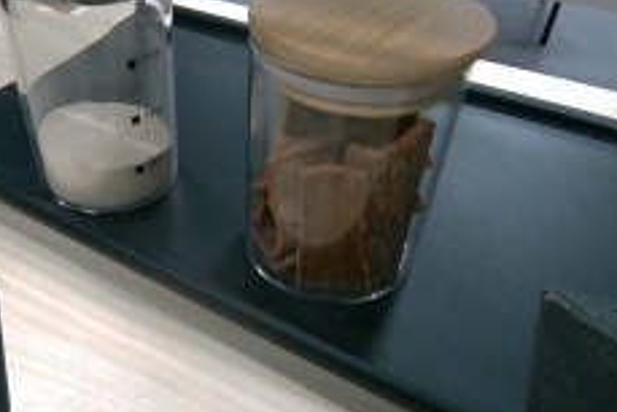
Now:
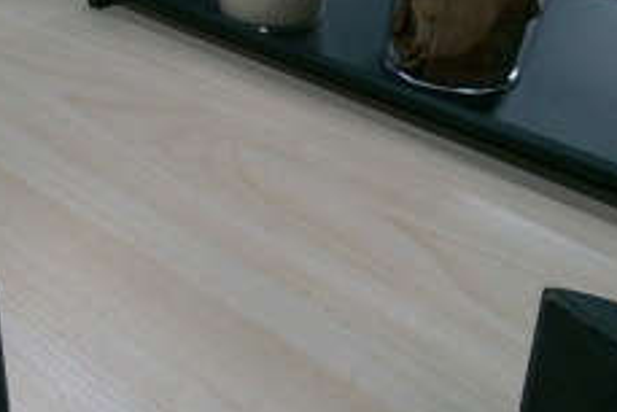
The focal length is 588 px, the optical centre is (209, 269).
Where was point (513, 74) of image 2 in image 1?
[400, 270]
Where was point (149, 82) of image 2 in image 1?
out of view
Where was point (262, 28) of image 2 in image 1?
[98, 210]
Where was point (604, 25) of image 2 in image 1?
[502, 164]
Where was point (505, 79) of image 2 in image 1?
[392, 278]
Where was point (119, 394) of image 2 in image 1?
out of view
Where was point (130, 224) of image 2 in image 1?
out of view
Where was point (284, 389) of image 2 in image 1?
out of view
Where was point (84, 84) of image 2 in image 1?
out of view
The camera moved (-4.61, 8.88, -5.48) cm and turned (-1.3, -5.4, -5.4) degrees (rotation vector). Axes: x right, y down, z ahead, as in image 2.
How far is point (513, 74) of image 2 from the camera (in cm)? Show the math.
Same point in image 1: (400, 270)
Lens distortion: small
Corrected for the turn = (400, 270) rotated by (1.3, 5.4, 5.4) degrees = (463, 278)
Shift in y = 278 - 74 = 204 px
Pixels from centre = 278 - 269 = 9 px
Depth = (focal length * move down - pixels from centre * move ahead) / shift = (588 * 8.88 - 9 * (-5.48)) / 204 = (5221.44 - (-49.32)) / 204 = 5270.76 / 204 = 25.8 cm
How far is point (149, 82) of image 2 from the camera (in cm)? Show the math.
Same point in image 1: out of view, so can't triangulate
Estimated depth ≈ 27.8 cm
